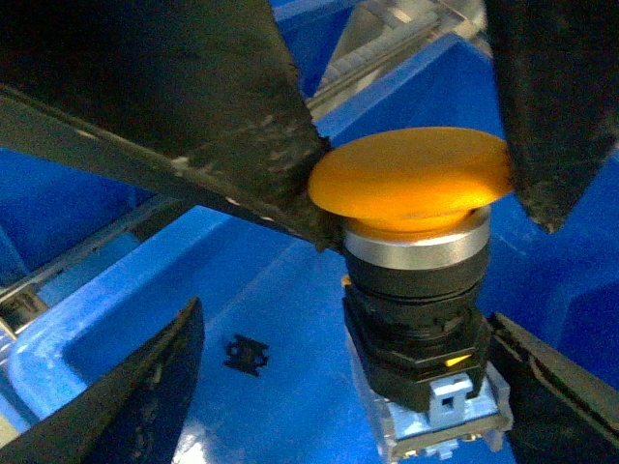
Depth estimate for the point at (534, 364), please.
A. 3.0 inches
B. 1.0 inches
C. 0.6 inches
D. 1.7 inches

A. 3.0 inches

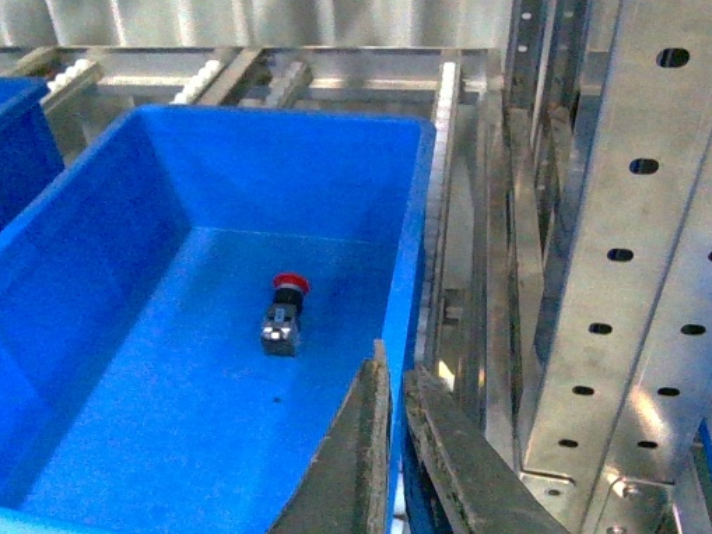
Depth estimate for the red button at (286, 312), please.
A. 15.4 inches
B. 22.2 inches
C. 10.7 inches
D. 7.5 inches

B. 22.2 inches

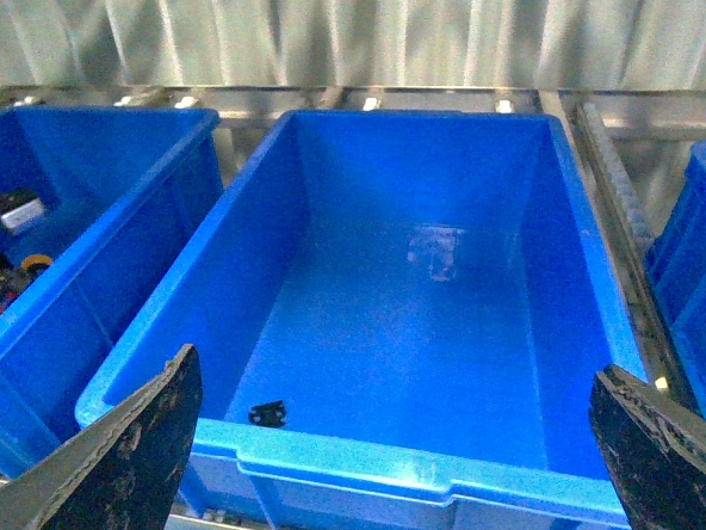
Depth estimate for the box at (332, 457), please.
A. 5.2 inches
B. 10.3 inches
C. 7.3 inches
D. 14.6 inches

B. 10.3 inches

